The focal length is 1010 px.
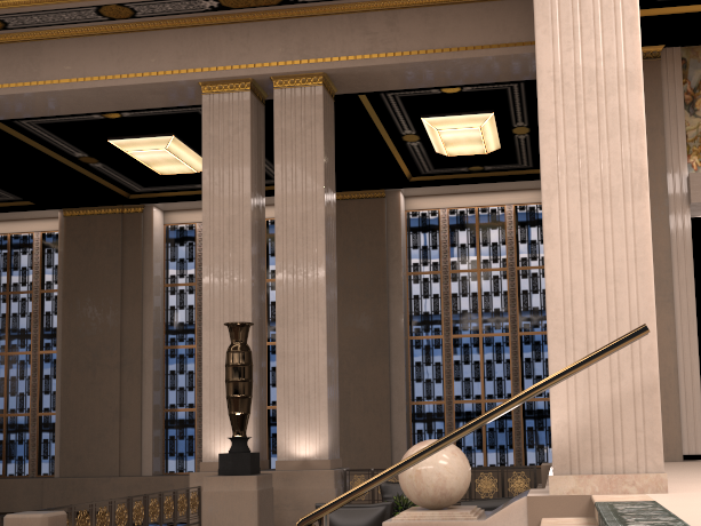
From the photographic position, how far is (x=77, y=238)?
71.5ft

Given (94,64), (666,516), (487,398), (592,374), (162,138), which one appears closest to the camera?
(666,516)

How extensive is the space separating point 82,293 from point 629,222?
16797 mm

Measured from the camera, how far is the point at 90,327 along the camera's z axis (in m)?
21.4

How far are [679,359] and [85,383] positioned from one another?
13.1 m

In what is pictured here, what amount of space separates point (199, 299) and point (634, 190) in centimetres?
1601

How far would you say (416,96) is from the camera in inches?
609

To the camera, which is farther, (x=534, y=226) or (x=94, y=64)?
(x=534, y=226)

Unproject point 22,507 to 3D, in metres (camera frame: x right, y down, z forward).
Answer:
(-6.71, 5.01, 20.78)

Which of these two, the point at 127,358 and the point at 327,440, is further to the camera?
the point at 127,358

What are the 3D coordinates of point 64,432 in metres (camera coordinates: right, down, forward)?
(-5.93, 3.54, 21.12)

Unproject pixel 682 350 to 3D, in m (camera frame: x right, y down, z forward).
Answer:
(4.20, 1.10, 12.51)

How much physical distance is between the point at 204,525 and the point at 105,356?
10.1m

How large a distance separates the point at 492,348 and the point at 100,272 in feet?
27.5

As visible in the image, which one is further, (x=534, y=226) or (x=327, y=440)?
(x=534, y=226)

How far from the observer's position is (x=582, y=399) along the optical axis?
252 inches

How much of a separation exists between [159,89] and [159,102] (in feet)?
1.81

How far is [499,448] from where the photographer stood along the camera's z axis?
1991cm

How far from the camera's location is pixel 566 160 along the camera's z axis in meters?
6.68

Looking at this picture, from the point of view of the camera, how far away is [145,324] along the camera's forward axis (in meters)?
21.2

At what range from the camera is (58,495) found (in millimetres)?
20573

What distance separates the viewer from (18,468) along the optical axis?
21914 millimetres

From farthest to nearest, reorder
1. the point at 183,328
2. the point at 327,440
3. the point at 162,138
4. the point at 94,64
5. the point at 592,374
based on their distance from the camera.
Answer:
1. the point at 183,328
2. the point at 162,138
3. the point at 94,64
4. the point at 327,440
5. the point at 592,374
